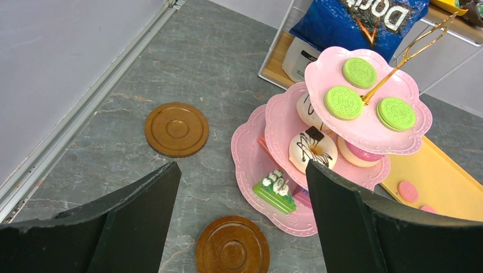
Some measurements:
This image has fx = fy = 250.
If I pad the canvas so the pink donut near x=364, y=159 ends up centred, which side needs no padding, right or left?
left
Suppose a robot drags the pink donut a little to the right. Relative to the image, is that away from the centre or toward the centre?
away from the centre
